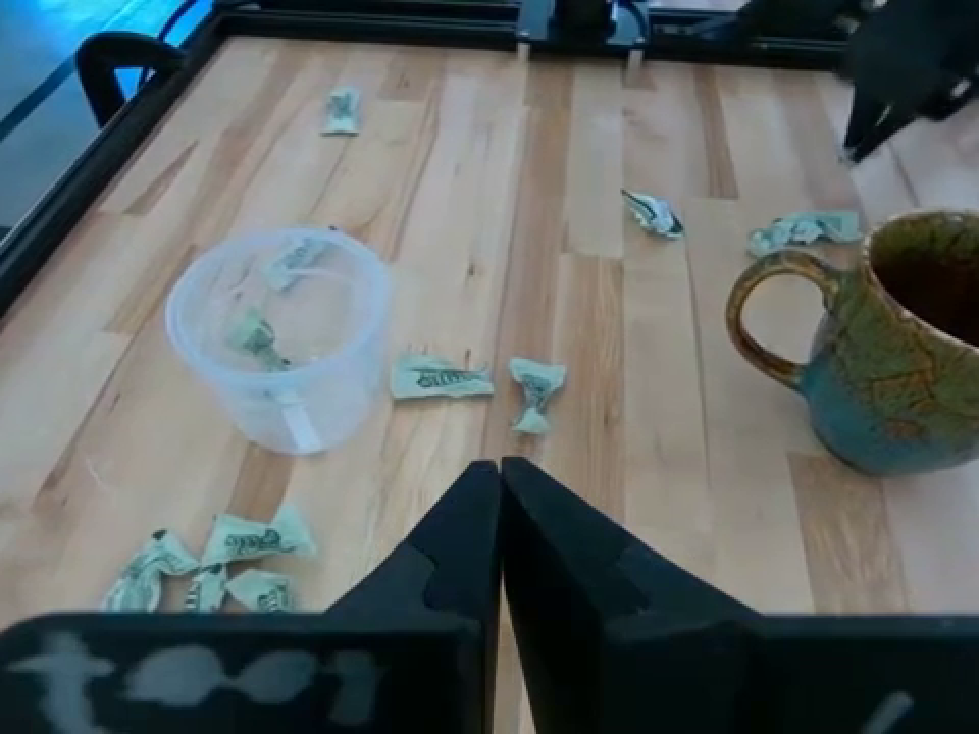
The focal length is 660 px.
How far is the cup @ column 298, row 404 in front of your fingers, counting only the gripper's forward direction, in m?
0.192 metres.
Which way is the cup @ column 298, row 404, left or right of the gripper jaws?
Left.
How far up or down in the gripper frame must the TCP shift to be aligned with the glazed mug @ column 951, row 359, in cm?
2.8 centimetres down.
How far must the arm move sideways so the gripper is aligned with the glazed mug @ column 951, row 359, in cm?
19.1 centimetres right.
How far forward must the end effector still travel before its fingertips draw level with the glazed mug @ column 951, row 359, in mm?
151 millimetres.
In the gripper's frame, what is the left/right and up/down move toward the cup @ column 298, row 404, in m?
0.080 metres left, then 0.065 metres down.
